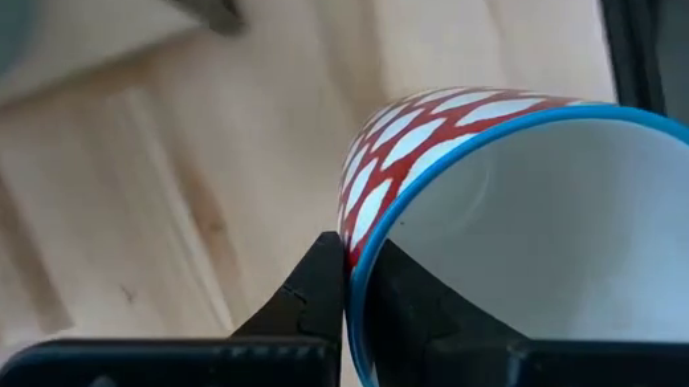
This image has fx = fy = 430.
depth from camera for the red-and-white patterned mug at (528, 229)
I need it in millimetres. approximately 142mm
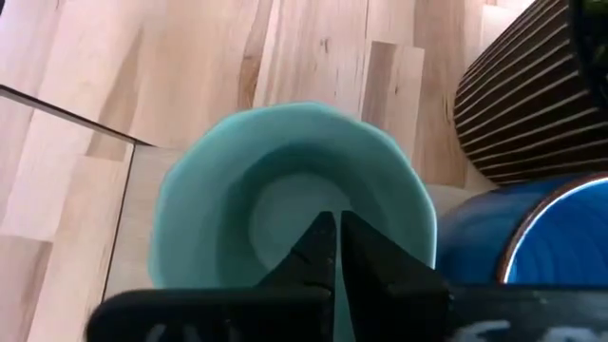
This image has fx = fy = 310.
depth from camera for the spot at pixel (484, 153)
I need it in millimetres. approximately 218mm
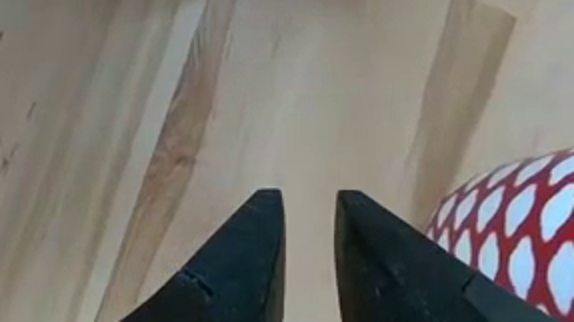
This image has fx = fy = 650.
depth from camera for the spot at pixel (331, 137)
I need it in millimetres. approximately 252mm
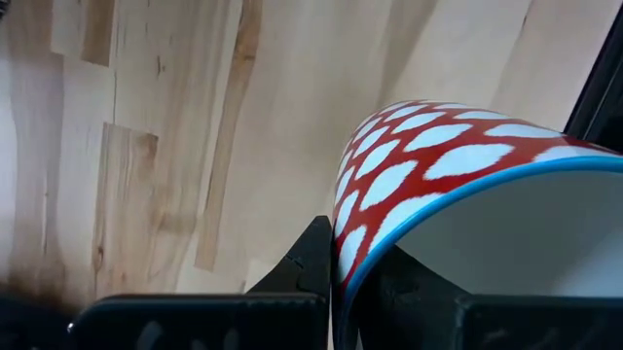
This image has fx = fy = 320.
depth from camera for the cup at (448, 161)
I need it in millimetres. approximately 66mm
